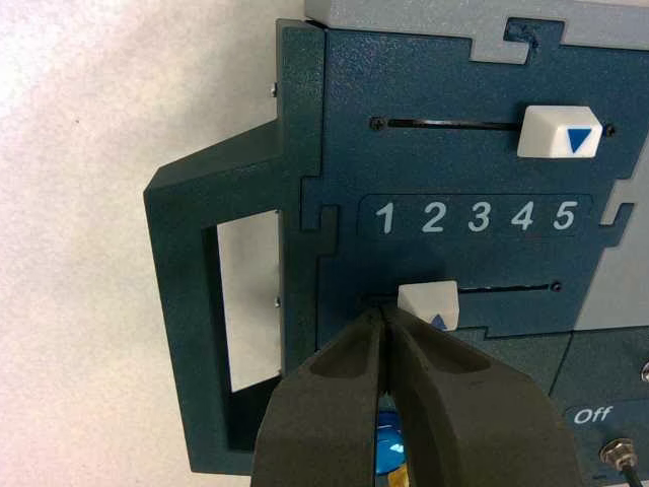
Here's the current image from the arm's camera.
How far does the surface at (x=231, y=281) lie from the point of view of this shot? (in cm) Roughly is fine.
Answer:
around 23 centimetres
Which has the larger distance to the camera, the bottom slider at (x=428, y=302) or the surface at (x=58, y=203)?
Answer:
the surface at (x=58, y=203)
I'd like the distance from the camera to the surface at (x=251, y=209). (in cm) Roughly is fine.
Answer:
around 12 centimetres
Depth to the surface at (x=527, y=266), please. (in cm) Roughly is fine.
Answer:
around 14 centimetres
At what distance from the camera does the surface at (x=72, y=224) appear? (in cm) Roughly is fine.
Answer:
around 21 centimetres
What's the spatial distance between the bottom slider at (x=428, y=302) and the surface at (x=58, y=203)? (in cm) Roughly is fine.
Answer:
around 17 centimetres
